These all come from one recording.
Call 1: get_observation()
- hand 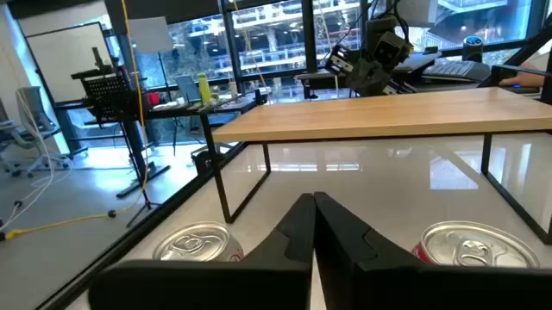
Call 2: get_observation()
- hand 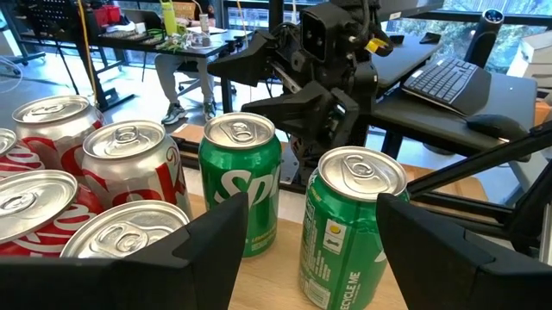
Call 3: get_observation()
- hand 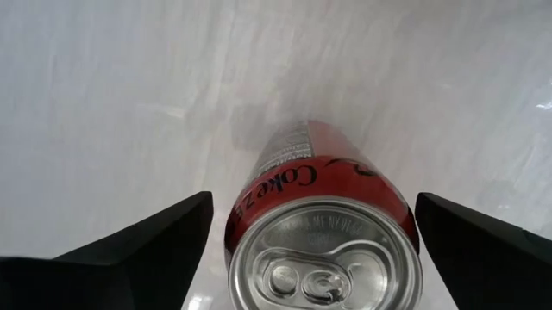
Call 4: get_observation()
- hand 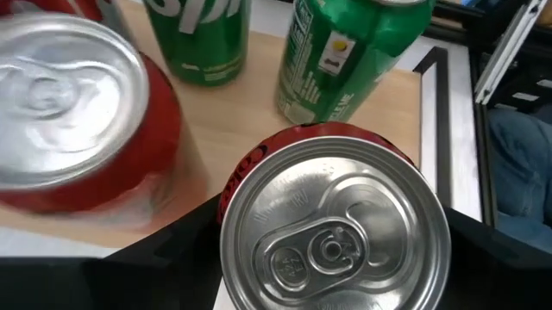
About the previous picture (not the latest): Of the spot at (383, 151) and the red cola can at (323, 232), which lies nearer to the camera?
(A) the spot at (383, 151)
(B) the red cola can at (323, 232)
(B) the red cola can at (323, 232)
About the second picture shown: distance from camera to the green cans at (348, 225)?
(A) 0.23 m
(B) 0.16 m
(B) 0.16 m
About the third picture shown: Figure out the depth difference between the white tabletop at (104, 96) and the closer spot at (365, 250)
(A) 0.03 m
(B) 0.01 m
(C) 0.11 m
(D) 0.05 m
(C) 0.11 m
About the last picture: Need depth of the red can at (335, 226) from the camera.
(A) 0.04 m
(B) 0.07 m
(B) 0.07 m
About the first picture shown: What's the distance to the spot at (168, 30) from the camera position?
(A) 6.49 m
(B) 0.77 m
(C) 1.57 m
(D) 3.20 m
(D) 3.20 m
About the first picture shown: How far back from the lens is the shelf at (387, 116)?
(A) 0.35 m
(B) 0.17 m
(A) 0.35 m
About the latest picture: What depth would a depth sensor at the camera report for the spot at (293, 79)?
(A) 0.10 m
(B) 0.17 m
(B) 0.17 m
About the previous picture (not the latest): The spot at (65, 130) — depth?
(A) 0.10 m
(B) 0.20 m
(B) 0.20 m
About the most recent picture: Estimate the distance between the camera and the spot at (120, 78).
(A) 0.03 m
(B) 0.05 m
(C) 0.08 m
(C) 0.08 m
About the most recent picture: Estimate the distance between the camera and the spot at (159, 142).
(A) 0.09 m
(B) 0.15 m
(A) 0.09 m
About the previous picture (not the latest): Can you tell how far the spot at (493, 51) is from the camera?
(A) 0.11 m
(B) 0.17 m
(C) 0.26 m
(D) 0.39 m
(B) 0.17 m
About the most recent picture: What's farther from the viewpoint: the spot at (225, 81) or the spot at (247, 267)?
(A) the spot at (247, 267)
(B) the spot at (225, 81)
(B) the spot at (225, 81)
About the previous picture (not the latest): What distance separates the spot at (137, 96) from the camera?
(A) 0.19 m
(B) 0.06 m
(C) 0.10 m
(A) 0.19 m
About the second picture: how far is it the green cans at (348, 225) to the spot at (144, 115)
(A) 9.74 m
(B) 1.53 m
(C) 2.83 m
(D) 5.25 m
(C) 2.83 m
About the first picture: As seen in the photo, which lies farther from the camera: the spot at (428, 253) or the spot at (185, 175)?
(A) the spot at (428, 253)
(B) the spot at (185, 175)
(B) the spot at (185, 175)
